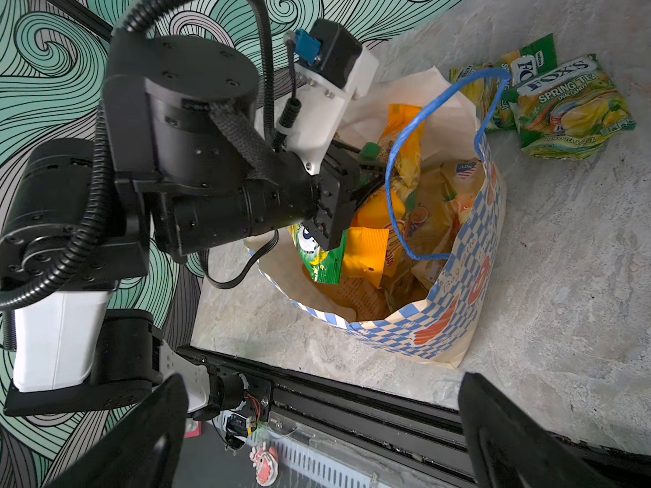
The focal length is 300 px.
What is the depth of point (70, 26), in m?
0.737
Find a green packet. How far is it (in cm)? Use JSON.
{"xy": [568, 106], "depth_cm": 39.7}
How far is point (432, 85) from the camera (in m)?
0.276
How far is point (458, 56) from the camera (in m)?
0.582
